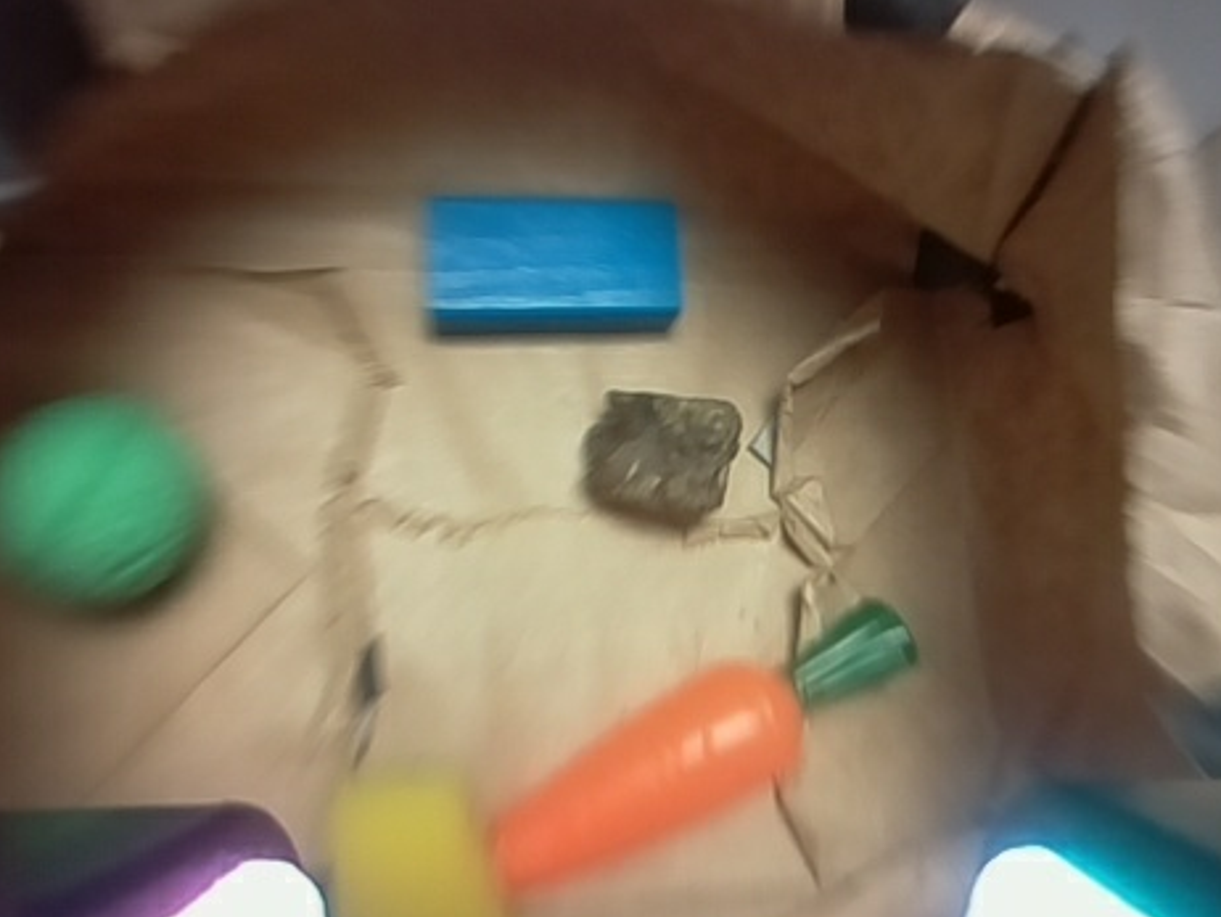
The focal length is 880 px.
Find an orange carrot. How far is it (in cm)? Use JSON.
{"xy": [654, 772], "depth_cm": 19.2}
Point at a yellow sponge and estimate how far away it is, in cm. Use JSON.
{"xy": [434, 915], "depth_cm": 17.5}
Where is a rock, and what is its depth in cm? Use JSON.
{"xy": [662, 453], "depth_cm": 20.3}
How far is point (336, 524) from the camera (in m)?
0.199
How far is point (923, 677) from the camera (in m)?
0.221
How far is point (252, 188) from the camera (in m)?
0.197
